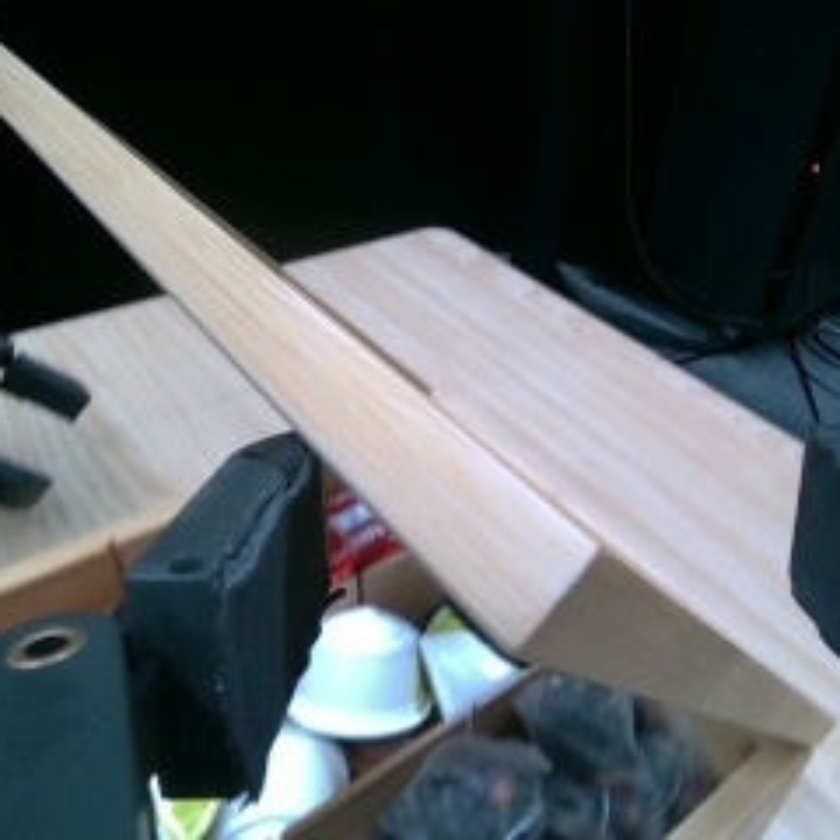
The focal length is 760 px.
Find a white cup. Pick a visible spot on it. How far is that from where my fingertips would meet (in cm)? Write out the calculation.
Where the fingertips would meet: at (556, 464), depth ~ 11.2 cm
White cup: at (358, 701), depth ~ 25.9 cm
Ahead = object depth - fingertip depth = 25.9 - 11.2 = 14.7 cm
Right of the fingertips ~ -5.6 cm
Down from the fingertips ~ 9.0 cm
Total distance = sqrt(ahead**2 + right**2 + down**2) = sqrt(14.7**2 + (-5.6)**2 + 9.0**2) = 18.1 cm
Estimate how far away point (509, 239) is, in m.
1.70
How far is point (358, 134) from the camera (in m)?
1.28
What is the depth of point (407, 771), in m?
0.23
